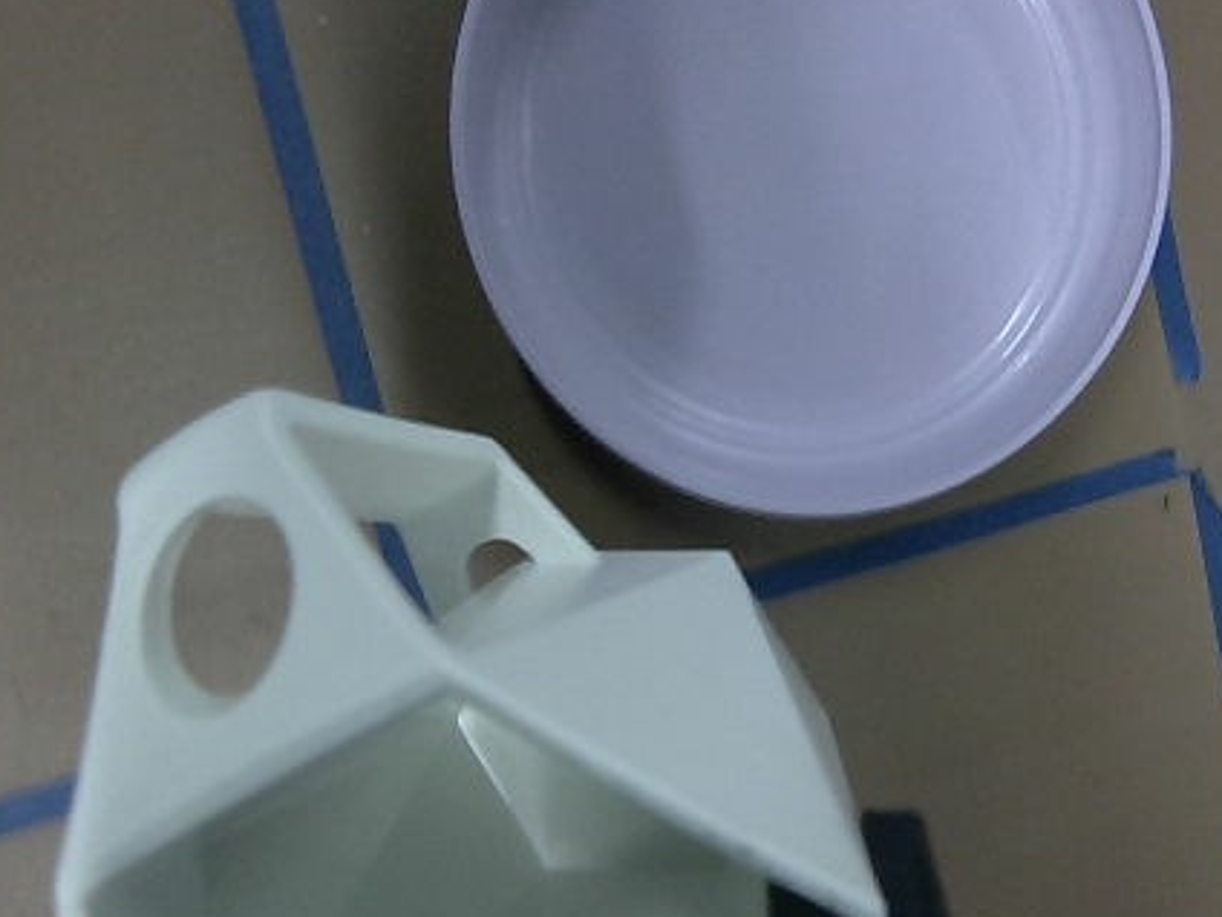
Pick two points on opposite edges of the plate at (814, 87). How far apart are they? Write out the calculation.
True span ~ 19.7 cm
Edges: (453, 131), (1168, 131)
Apparent span = 1168 - 453 = 715 px
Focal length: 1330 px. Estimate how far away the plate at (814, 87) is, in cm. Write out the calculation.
Depth = focal length * true span / apparent span = 1330 * 19.7 / 715 = 36.6 cm
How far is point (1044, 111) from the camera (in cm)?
38.8
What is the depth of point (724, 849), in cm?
14.0
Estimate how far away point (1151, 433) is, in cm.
41.2
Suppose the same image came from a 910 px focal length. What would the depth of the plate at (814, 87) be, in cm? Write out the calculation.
Depth = focal length * true span / apparent span = 910 * 19.7 / 715 = 25.1 cm
